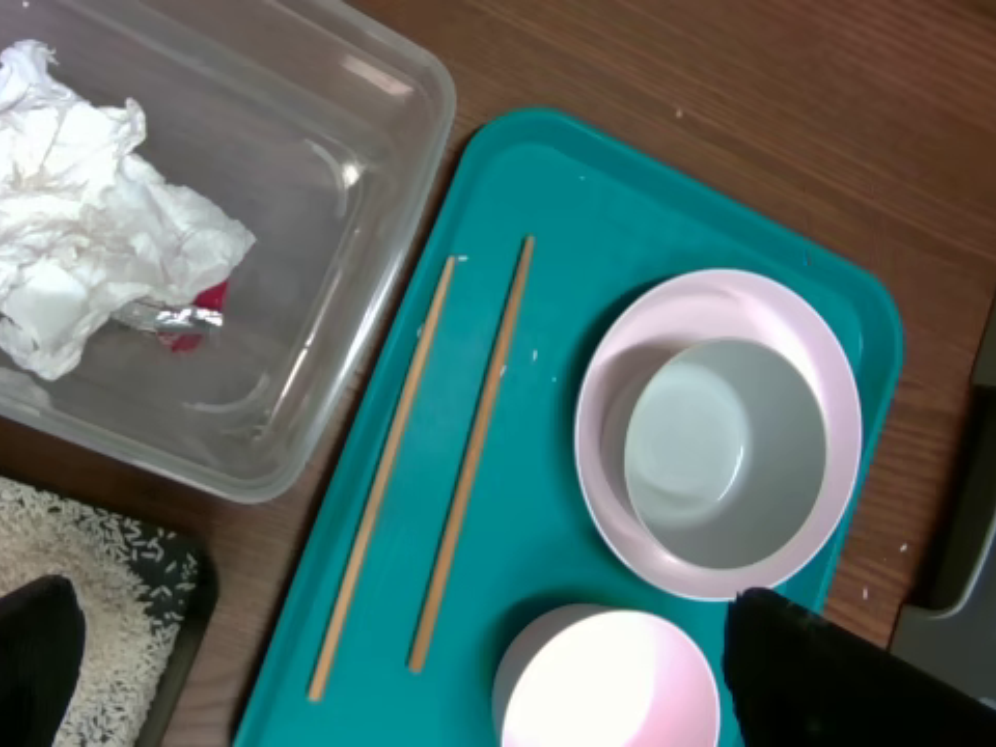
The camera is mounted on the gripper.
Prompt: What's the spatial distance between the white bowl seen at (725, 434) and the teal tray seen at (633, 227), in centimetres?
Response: About 13.3 cm apart.

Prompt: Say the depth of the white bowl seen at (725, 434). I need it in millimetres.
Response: Looks like 394 mm.

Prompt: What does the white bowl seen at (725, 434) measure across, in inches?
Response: That'd be about 4.3 in.

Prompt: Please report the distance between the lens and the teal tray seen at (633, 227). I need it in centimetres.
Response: 38.9 cm or so.

